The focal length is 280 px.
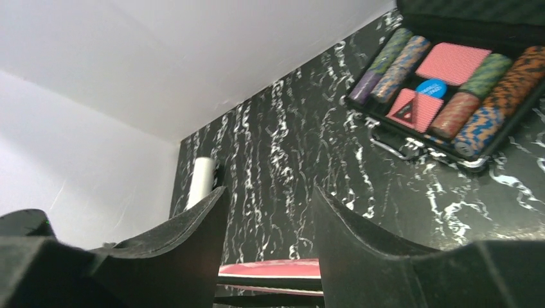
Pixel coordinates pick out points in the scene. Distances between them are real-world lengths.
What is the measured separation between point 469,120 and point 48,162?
1.036 metres

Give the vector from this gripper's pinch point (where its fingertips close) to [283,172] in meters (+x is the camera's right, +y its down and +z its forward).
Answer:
(0.029, 0.020, 0.545)

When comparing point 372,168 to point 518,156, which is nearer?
point 518,156

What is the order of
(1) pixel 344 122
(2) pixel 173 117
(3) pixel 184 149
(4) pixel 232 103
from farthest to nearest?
(3) pixel 184 149 → (2) pixel 173 117 → (4) pixel 232 103 → (1) pixel 344 122

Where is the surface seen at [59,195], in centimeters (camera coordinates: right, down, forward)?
(-62.2, 11.2, 80.0)

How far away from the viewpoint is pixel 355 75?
656mm

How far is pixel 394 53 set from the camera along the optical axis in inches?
21.80

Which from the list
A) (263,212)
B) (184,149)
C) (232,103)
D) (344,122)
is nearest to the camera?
(344,122)

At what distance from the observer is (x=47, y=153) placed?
810 millimetres

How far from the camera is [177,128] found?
1076mm

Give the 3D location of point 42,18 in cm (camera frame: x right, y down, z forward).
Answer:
(-56.7, -34.2, 67.7)

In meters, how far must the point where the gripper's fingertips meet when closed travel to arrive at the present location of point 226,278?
0.227

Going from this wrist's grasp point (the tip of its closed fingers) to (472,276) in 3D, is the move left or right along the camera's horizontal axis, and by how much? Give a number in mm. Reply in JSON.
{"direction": "right", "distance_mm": 27}

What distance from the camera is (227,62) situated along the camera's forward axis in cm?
80.3

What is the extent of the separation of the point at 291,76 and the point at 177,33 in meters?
0.331

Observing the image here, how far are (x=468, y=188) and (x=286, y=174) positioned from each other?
375 mm

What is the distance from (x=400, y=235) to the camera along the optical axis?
0.463 m

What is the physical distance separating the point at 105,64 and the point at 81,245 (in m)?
0.535

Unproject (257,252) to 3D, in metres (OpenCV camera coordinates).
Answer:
(-0.037, 0.226, 0.654)

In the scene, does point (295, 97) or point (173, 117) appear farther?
point (173, 117)

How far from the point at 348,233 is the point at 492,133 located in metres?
0.436

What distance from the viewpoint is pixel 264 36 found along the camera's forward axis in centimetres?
73.1

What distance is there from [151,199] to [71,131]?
0.340m

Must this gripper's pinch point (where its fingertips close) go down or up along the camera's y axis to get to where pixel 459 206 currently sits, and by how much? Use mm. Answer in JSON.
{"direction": "down", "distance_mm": 57}

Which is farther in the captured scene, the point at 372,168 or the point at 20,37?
the point at 20,37

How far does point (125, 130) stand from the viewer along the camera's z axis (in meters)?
1.022

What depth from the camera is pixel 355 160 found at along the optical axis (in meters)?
0.573
